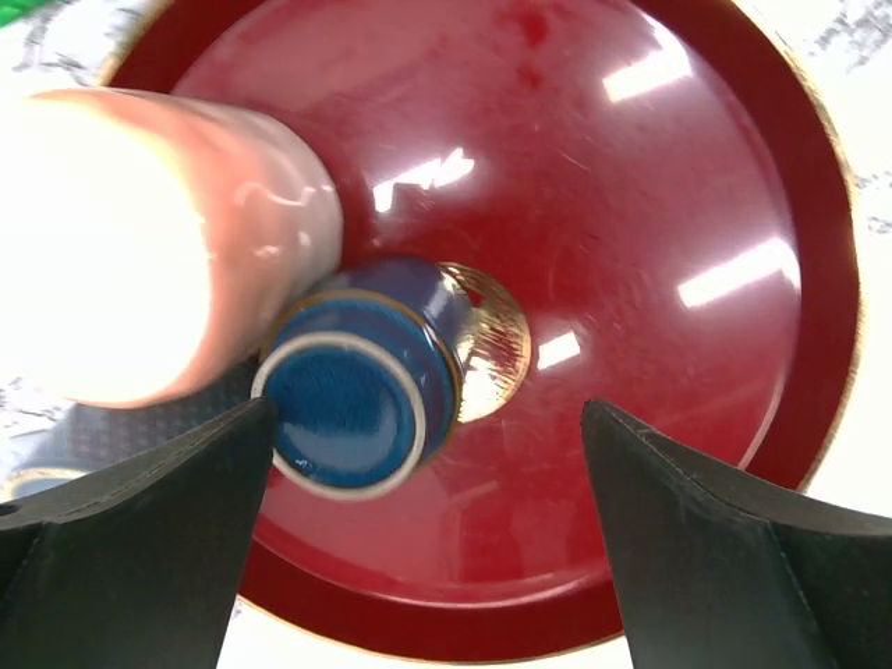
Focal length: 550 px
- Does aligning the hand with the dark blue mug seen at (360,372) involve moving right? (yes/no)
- no
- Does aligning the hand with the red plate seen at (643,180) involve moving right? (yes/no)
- yes
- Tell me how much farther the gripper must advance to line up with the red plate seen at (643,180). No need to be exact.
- approx. 4 inches
